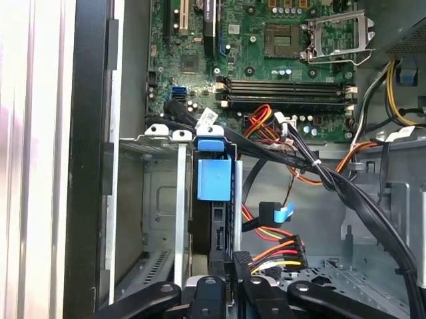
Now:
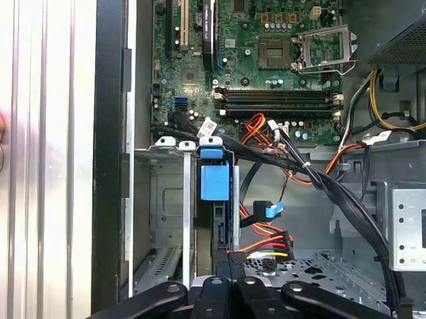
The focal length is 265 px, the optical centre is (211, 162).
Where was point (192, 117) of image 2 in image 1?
[190, 108]
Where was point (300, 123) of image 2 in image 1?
[309, 117]
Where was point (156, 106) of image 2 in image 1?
[151, 95]
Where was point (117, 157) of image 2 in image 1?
[98, 147]
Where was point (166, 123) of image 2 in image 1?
[161, 114]
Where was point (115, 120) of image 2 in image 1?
[97, 102]
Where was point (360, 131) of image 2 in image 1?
[374, 128]
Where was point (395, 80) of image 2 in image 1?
[413, 73]
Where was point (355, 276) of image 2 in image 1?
[369, 288]
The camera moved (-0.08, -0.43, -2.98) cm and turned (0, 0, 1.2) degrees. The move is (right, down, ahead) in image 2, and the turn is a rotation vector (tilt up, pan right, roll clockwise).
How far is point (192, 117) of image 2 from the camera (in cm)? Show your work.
Same point in image 1: (190, 108)
Lens distortion: small
Without the rotation = (190, 108) rotated by (0, 0, -1.2) degrees = (189, 108)
Disparity in y = 108 - 117 = -9 px, too small to triangulate
Depth ~ 33.2 cm
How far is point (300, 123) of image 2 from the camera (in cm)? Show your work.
Same point in image 1: (309, 117)
Lens distortion: small
Without the rotation = (309, 117) rotated by (0, 0, -1.2) degrees = (308, 115)
Disparity in x = 308 - 300 = 8 px, too small to triangulate
Depth ~ 33.0 cm
